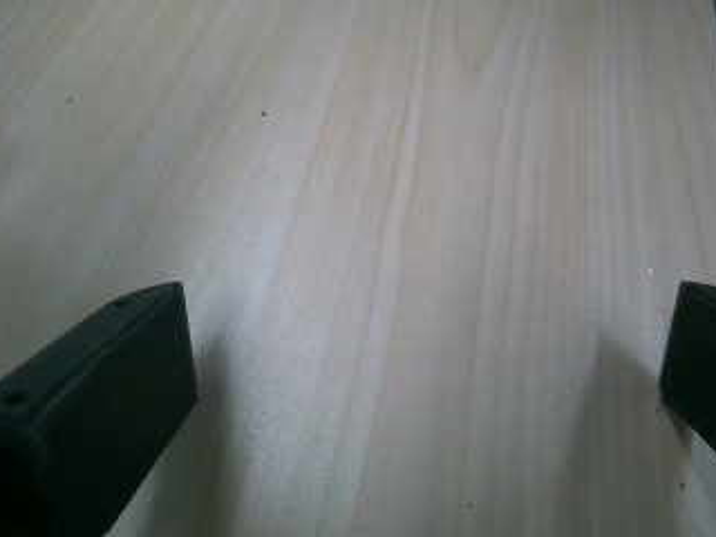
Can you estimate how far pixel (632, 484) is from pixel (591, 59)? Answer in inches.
Roughly 4.5 inches.

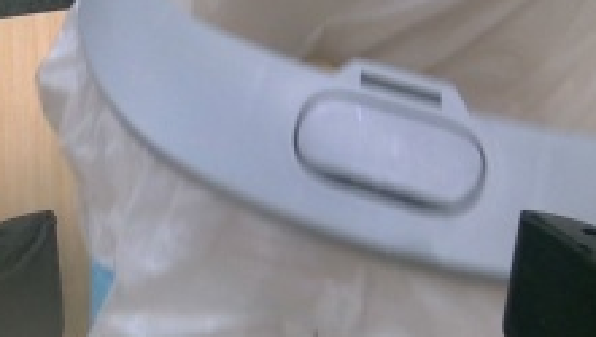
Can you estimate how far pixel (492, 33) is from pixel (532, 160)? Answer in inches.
Roughly 6.8 inches.

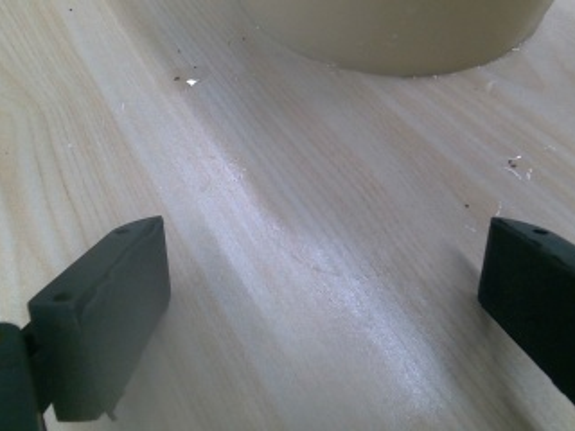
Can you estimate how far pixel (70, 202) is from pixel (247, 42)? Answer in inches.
Roughly 3.4 inches.

